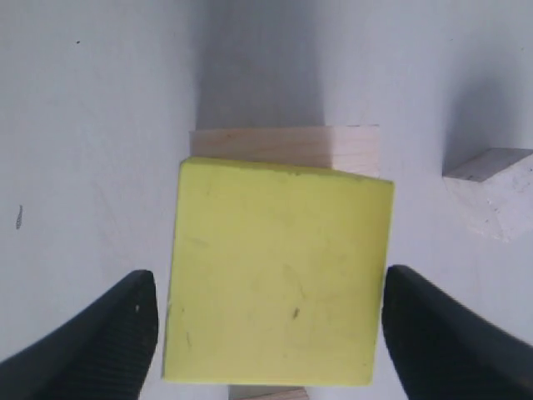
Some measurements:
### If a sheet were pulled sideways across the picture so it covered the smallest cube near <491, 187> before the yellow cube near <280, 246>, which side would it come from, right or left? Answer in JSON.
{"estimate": "right"}

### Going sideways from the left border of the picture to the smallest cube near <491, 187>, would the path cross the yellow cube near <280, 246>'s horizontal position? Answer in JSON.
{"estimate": "yes"}

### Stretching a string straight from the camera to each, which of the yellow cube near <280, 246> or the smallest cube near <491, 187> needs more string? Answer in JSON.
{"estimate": "the smallest cube"}

